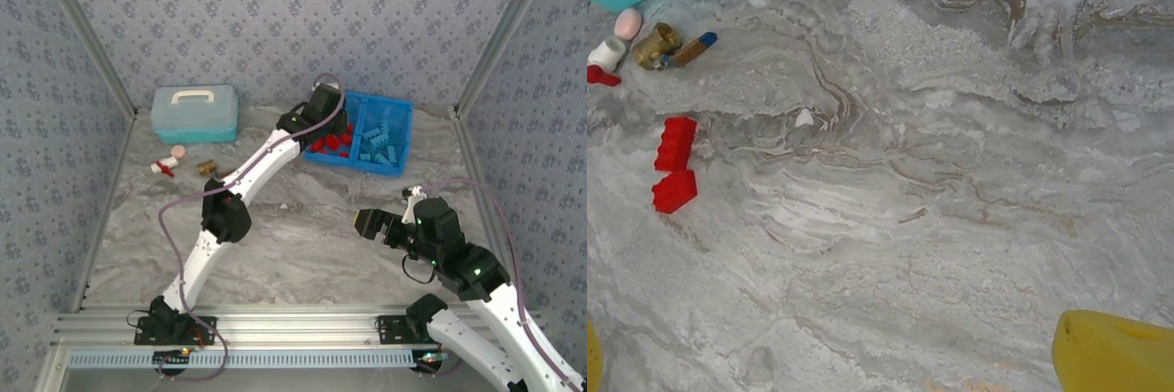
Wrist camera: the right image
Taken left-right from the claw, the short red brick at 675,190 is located 15.6 centimeters left.
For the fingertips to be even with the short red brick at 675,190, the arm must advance 36.6 centimeters.
